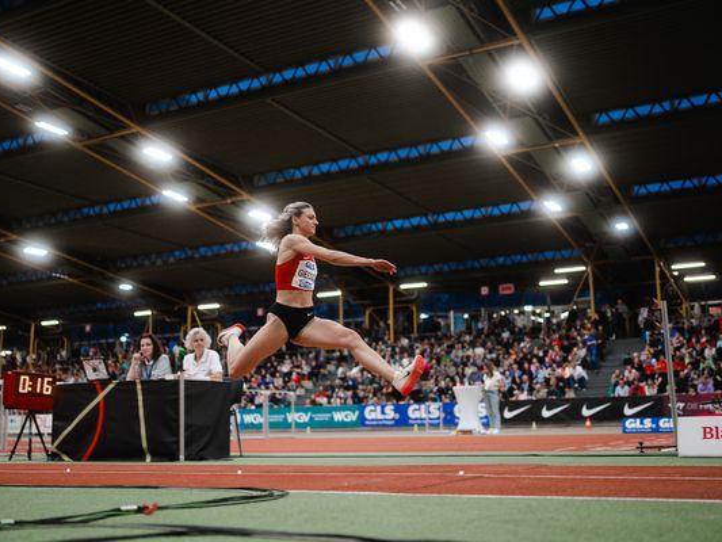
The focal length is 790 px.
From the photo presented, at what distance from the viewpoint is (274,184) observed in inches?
1038

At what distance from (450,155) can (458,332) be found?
14573 millimetres

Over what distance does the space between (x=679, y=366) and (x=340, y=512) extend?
72.3 feet

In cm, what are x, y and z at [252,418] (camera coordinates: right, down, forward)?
(-429, 582, 3122)

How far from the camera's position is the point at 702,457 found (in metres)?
7.85

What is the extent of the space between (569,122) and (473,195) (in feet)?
21.7

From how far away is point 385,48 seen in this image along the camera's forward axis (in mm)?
18665

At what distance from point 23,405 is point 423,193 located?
60.1 ft

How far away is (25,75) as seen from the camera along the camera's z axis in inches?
740

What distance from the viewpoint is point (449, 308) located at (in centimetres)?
4119

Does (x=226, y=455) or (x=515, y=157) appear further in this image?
(x=515, y=157)

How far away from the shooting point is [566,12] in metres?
16.8

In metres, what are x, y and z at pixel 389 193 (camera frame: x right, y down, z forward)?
(0.98, -2.69, 27.22)

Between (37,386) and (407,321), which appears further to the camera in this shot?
(407,321)

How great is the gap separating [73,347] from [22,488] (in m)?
48.3

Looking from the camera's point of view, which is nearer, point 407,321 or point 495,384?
point 495,384

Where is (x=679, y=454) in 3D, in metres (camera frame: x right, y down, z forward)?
(3.27, 1.89, 8.04)

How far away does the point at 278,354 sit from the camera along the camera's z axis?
134 ft

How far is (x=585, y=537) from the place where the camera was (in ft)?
10.1

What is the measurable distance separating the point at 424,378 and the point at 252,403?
7.74 metres

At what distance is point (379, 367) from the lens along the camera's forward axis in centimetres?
622

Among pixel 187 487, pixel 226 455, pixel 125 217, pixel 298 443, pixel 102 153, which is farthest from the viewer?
pixel 125 217

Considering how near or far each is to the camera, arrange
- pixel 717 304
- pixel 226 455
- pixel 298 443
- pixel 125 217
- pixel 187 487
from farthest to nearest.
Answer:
pixel 717 304 → pixel 125 217 → pixel 298 443 → pixel 226 455 → pixel 187 487
